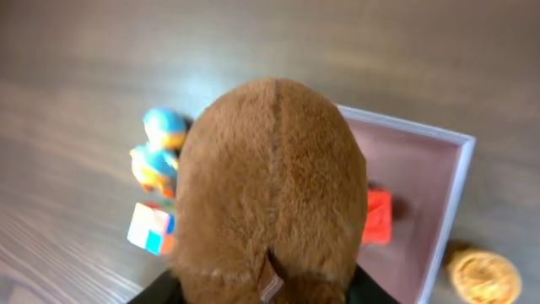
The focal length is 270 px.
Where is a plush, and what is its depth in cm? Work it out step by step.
Location: (270, 186)
Edge pixels: (177, 190), (366, 190)
Size in the image = 366 - 177 = 189 px
Real size ~ 6.1 cm
Distance = focal length * real size / size in the image = 270 * 6.1 / 189 = 8.7 cm
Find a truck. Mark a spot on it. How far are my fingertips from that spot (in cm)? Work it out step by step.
Where the fingertips would meet: pixel (266, 251), depth ~ 9.5 cm
Truck: pixel (377, 214), depth ~ 24.4 cm
Ahead = object depth - fingertip depth = 24.4 - 9.5 = 14.9 cm
Right of the fingertips ~ 9.9 cm
Down from the fingertips ~ 2.2 cm
Total distance = sqrt(ahead**2 + right**2 + down**2) = sqrt(14.9**2 + 9.9**2 + 2.2**2) = 18.0 cm
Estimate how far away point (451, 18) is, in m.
0.309
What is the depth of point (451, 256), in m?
0.282
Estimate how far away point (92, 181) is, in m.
0.433
